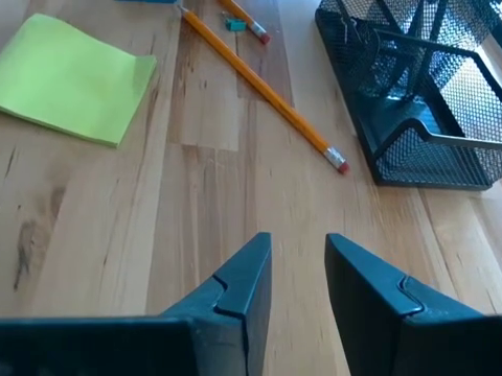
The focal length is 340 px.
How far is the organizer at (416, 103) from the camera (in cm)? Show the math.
Actual span ≈ 11.5 cm
Edges: (349, 113), (485, 67)
Span in pixels = √((485 - 349)² + (113 - 67)²) = 144 px
Depth = focal length × actual span / span in pixels = 340 × 11.5 / 144 = 27.2 cm
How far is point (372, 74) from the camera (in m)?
0.276
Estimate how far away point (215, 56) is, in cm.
25.4
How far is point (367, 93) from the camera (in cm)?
27.7
